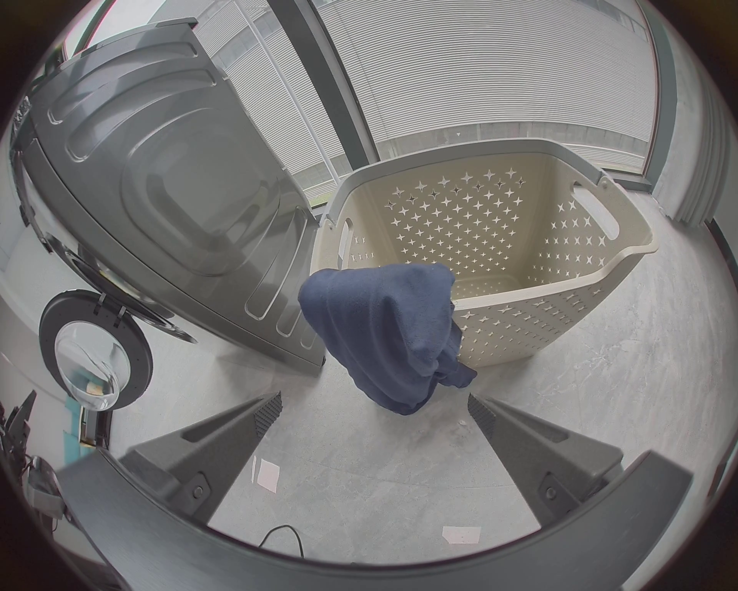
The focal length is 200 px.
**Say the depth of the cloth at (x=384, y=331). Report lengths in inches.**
5.5 inches

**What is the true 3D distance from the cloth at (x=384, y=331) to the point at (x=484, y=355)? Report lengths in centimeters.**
26.0 centimeters

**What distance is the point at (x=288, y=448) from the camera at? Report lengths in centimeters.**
42.1 centimeters

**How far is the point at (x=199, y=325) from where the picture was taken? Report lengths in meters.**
0.229 meters

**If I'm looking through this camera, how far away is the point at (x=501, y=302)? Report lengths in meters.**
0.150 meters

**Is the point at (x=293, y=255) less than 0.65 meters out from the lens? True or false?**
True

